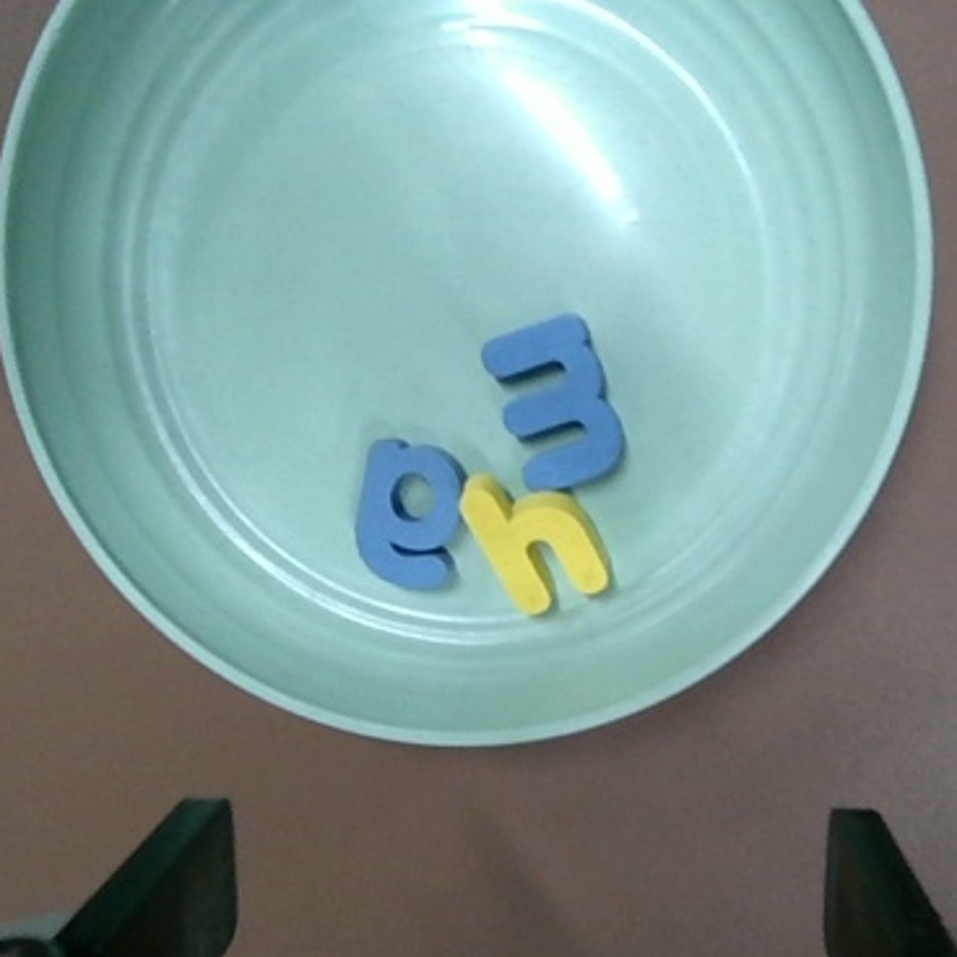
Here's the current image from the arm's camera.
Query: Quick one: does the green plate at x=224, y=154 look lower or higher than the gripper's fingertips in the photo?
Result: higher
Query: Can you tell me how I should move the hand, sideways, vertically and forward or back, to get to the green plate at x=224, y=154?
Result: 76 millimeters left, 130 millimeters up and 80 millimeters forward
